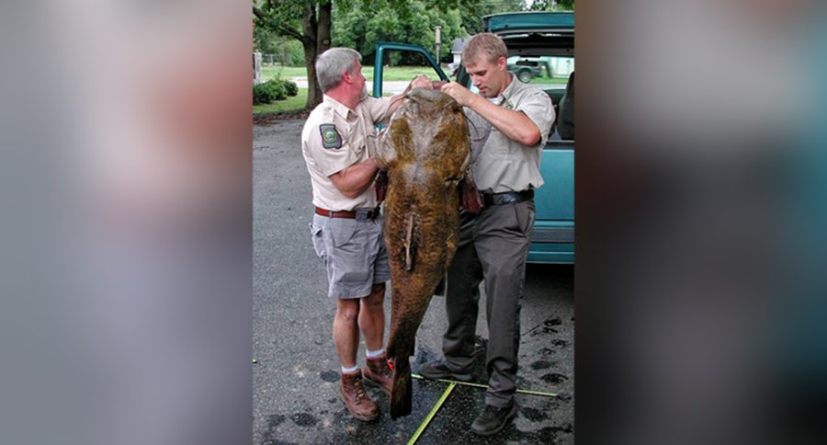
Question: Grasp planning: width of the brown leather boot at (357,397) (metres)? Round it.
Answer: 0.1 meters.

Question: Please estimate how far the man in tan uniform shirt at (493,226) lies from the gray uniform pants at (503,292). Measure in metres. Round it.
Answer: 0.3 meters.

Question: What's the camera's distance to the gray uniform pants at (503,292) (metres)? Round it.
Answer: 4.8 meters.

